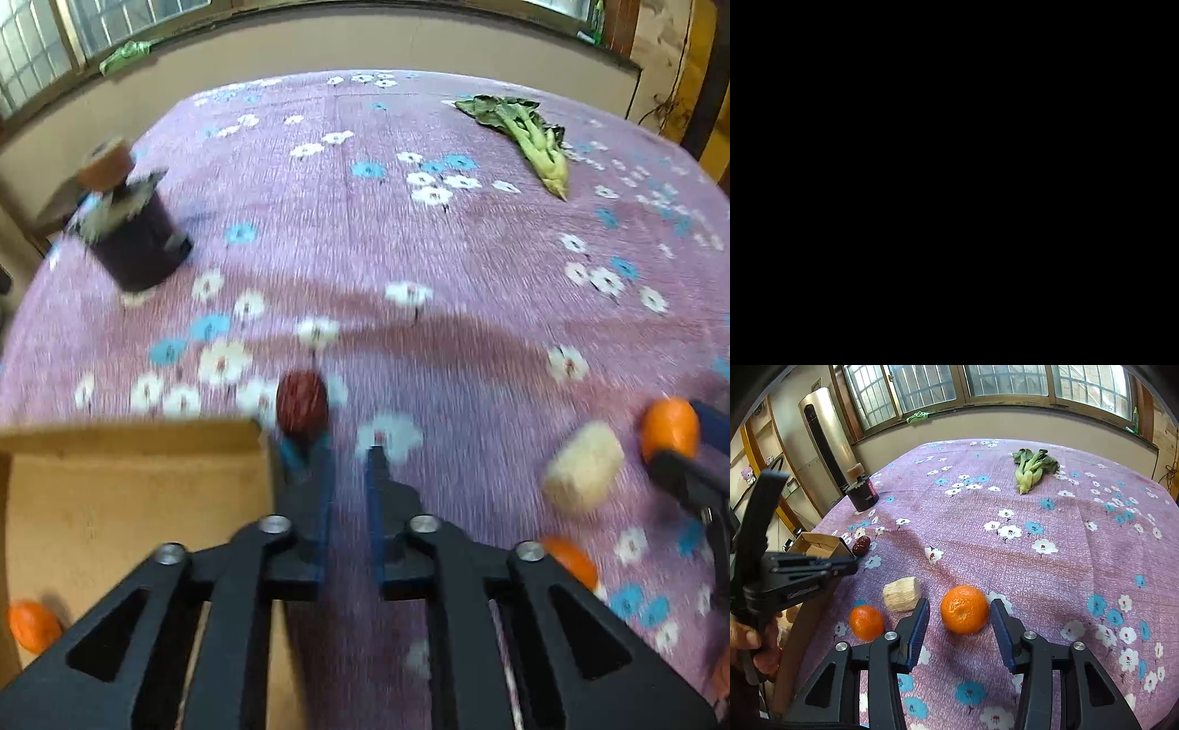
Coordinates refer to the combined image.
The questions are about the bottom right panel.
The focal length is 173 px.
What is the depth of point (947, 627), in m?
0.12
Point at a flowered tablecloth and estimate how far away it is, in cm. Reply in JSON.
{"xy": [1052, 567], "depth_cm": 14.8}
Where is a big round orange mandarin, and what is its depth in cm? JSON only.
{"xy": [964, 609], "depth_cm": 11.4}
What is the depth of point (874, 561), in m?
0.20
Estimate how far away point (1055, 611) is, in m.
0.12
